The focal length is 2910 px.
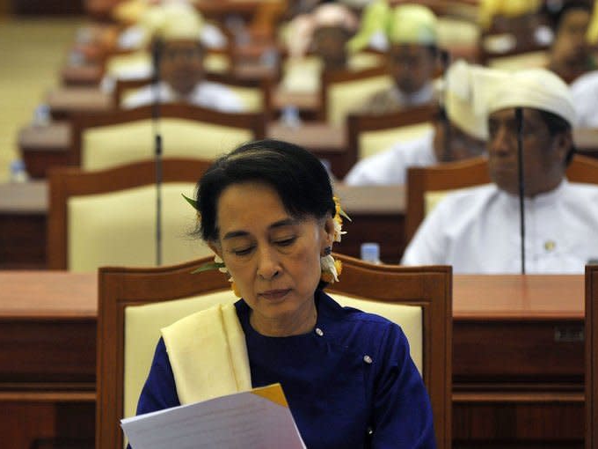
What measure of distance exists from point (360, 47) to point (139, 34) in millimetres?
4843

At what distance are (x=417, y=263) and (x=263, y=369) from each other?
10.0 feet

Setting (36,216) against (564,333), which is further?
(36,216)

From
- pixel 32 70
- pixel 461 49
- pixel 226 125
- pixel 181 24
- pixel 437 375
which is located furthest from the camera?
pixel 32 70

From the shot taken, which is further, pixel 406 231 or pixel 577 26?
pixel 577 26

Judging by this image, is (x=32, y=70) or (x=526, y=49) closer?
(x=526, y=49)

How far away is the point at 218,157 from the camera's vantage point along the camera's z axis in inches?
173

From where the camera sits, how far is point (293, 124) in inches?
494

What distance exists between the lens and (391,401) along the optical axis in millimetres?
4325

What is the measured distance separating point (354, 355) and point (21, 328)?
160 centimetres

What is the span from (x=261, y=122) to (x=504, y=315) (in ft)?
13.9

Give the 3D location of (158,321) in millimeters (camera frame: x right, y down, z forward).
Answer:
(-249, 172, 5171)

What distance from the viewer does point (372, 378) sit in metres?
4.36

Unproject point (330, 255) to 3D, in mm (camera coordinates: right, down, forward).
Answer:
(47, 47, 4383)

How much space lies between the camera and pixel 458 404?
226 inches

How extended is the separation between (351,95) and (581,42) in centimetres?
152

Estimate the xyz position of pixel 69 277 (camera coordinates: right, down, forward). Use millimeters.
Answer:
(-505, 117, 6421)

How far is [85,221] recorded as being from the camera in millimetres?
7495

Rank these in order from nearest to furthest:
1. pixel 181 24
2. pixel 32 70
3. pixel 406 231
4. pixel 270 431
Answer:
pixel 270 431 < pixel 406 231 < pixel 181 24 < pixel 32 70

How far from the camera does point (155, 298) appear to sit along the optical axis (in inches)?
205

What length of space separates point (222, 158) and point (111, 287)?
0.94 metres

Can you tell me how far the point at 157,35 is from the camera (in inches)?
538

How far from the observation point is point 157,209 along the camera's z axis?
7472 millimetres
